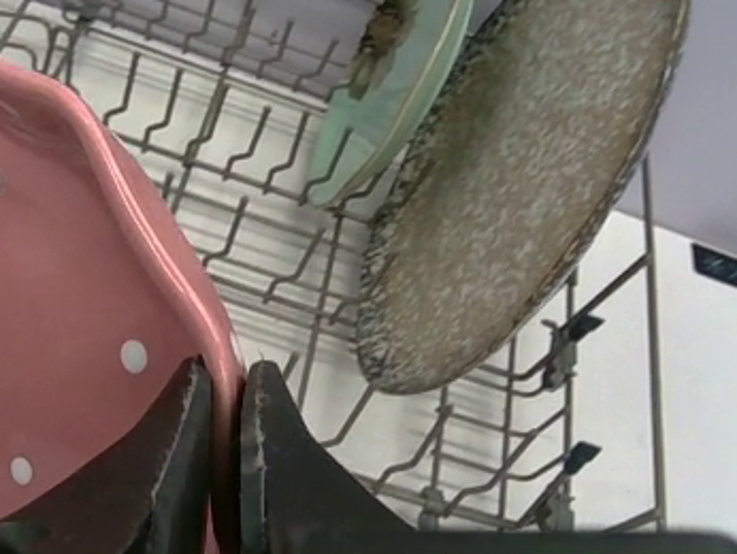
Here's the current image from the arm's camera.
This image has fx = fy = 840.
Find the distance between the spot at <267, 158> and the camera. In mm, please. 591
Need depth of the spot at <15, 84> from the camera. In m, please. 0.158
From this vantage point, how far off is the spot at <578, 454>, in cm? 44.4
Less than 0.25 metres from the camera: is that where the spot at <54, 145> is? Yes.
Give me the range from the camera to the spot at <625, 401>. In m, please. 0.625
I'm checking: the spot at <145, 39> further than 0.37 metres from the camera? Yes.
